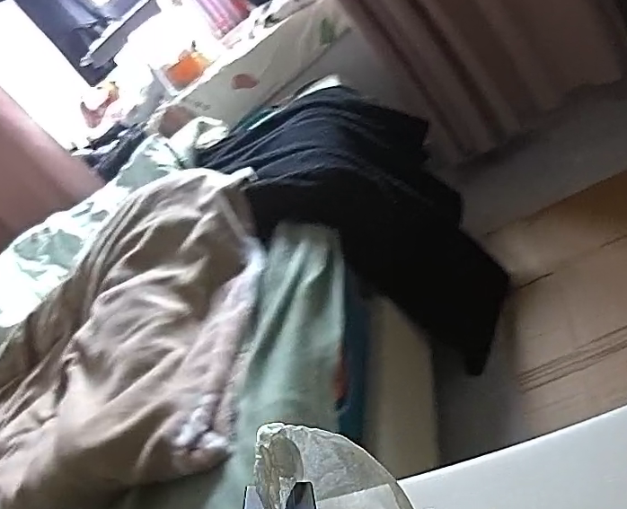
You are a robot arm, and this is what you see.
Measured from the camera, the closer of pixel [194, 357] and pixel [530, 240] is pixel [194, 357].
Looking through the camera, pixel [186, 383] is about 0.52 metres away.
The nearer to the camera, of pixel [62, 101] and pixel [325, 176], is pixel [325, 176].
Measured from the camera, pixel [499, 202] is 1.36 metres away.
Pixel [587, 89] has a depth from the camera of 1.49 metres.
The estimated distance from pixel [325, 176] to pixel [194, 357] is 0.35 metres.
